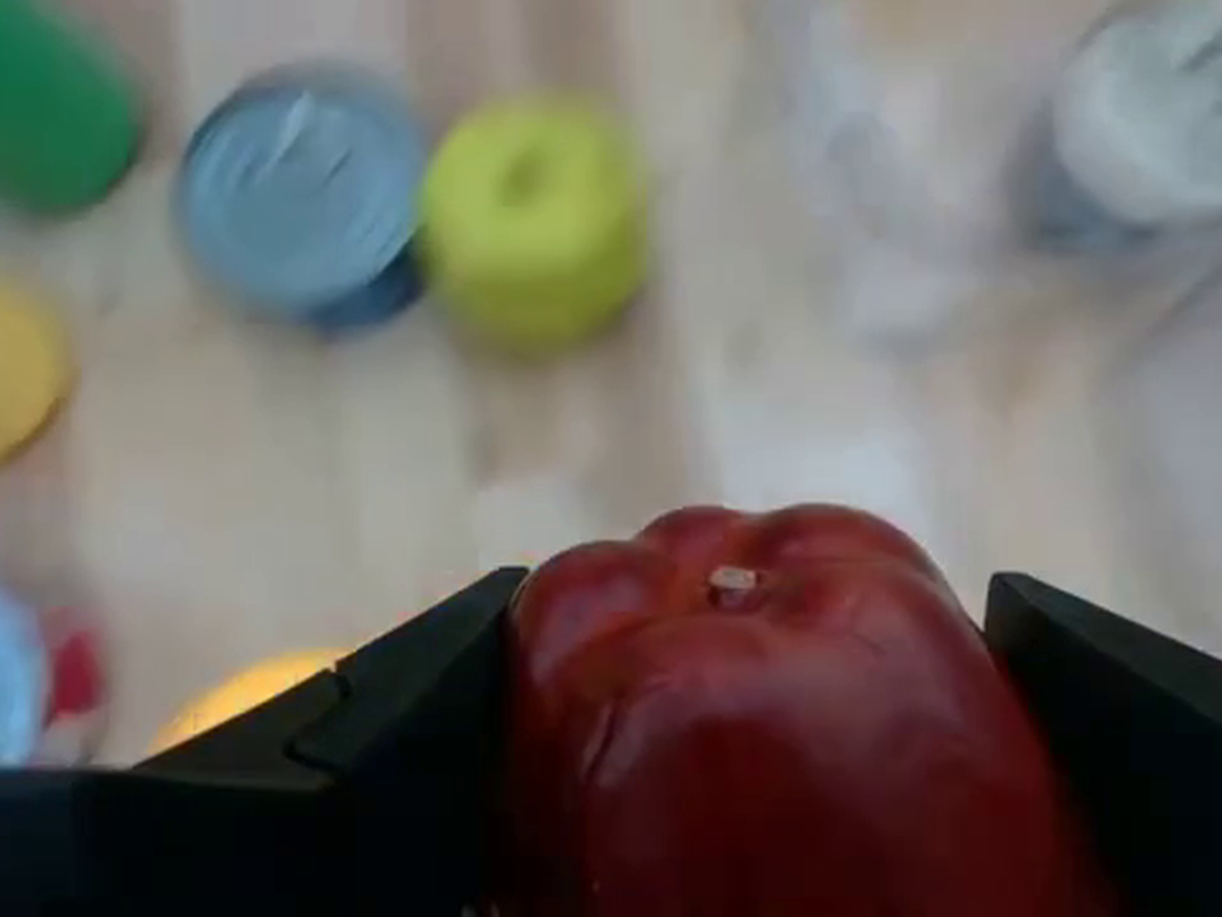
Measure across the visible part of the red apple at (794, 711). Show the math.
Real size ≈ 4.8 cm
Endpoints: (515, 711), (1024, 711)
Size in the image = 1024 - 515 = 509 px
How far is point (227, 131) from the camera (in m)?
0.281
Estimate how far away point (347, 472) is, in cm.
29.2
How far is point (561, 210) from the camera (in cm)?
24.4
